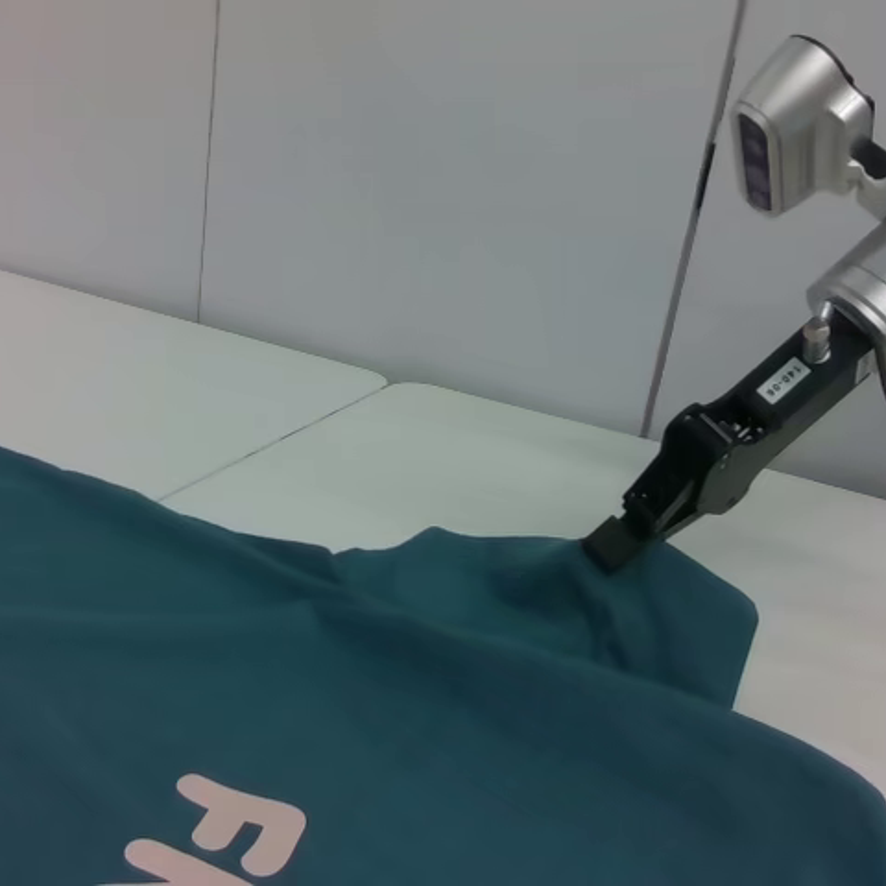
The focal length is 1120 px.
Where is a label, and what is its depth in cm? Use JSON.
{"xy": [794, 370], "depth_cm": 51.1}
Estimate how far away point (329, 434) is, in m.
0.743
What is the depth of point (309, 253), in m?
0.901
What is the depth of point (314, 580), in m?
0.520
